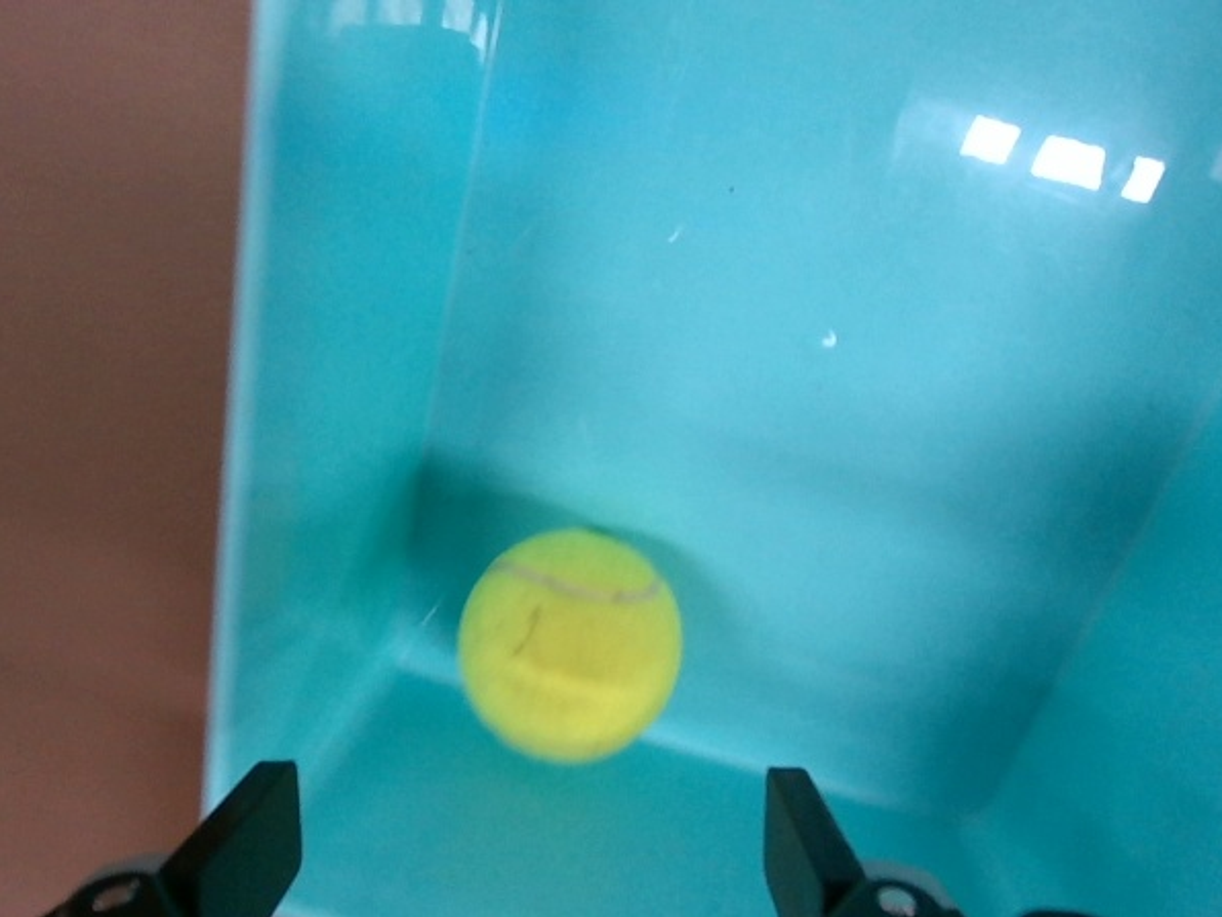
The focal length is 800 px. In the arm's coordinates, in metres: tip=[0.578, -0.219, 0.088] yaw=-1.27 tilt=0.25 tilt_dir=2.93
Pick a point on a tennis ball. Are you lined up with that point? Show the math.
Tennis ball: at (571, 626)
Going straight down, the gripper lands at: (586, 603)
Offset right in the image ≈ -0.004 m
Offset up in the image ≈ -0.007 m
Image right, in the arm's axes = (cos(yaw), sin(yaw)) = (cos(-1.27), sin(-1.27)) = (0.296, -0.955)
Image up, in the arm's axes = (-sin(yaw), cos(yaw)) = (0.955, 0.296)
Move = offset right × image right + offset up × image up = -0.004 × (0.296, -0.955) + (-0.007) × (0.955, 0.296) = (-0.008, 0.002) m
Goal = tip + move = (0.578, -0.219) + (-0.008, 0.002) = (0.570, -0.217) m
Length of the move = √((-0.008)² + 0.002²) = 0.008 m
Lined up (within 0.02 m)? 0.008 < 0.02, so yes
